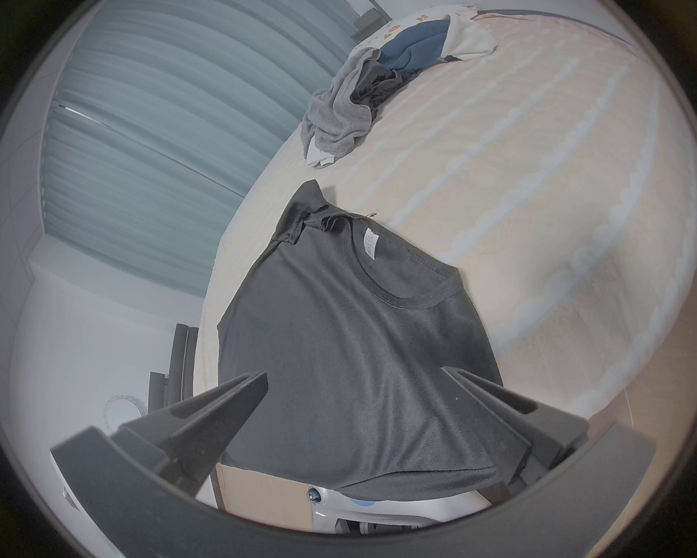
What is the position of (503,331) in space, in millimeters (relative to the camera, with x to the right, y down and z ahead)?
(109, 36, 105)

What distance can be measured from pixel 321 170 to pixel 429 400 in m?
0.449

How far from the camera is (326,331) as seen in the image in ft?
0.696

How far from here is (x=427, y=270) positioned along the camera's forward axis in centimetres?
15.3

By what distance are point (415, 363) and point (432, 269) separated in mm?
78

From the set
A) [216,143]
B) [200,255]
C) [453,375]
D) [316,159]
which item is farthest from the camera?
[200,255]

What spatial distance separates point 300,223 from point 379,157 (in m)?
0.178

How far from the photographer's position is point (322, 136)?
32.0 cm

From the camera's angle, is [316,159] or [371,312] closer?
[371,312]

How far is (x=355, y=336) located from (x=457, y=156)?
22.8 centimetres

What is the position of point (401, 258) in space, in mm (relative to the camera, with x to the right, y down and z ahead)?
(51, -20, 175)

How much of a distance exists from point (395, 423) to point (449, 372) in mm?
82

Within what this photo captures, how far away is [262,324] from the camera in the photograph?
0.331 metres

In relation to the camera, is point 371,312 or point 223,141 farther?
point 223,141

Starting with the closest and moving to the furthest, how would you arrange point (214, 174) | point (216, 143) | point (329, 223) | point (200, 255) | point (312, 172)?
point (329, 223) < point (312, 172) < point (216, 143) < point (214, 174) < point (200, 255)

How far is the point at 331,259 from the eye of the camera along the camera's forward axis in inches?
9.72

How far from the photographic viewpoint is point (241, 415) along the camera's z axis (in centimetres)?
6.5

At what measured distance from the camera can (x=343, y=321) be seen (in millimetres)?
200

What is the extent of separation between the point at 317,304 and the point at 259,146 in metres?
1.557

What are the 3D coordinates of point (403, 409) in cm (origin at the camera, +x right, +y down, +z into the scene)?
(4.4, 10.2, 12.7)

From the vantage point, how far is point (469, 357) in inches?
4.34

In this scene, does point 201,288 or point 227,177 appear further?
point 201,288

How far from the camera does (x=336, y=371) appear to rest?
0.183 meters
